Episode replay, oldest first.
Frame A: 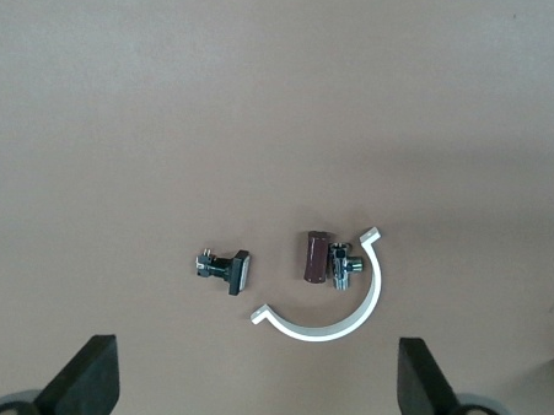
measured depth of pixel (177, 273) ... 62.7cm.
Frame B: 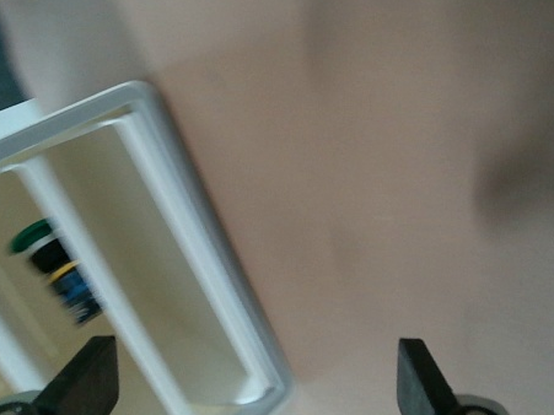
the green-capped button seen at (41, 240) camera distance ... 34.0cm.
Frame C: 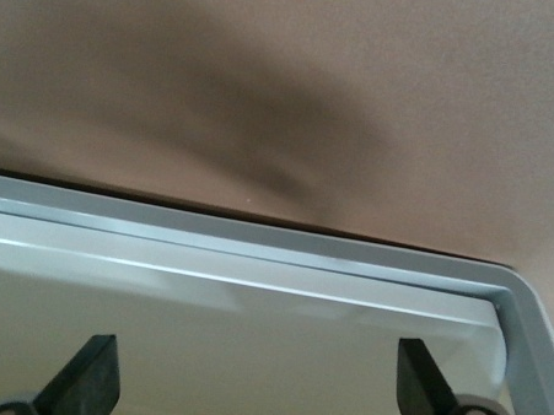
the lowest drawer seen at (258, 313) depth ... 19.8cm.
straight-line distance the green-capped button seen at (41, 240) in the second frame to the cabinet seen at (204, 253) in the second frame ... 11.5cm.
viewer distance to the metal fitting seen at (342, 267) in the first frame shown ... 60.6cm.
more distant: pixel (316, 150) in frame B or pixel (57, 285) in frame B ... Pixel (57, 285) in frame B.
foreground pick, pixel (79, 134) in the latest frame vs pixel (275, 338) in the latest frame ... Pixel (79, 134) in the latest frame.
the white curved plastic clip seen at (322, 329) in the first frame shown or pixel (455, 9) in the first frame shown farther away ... The white curved plastic clip seen at (322, 329) in the first frame shown.
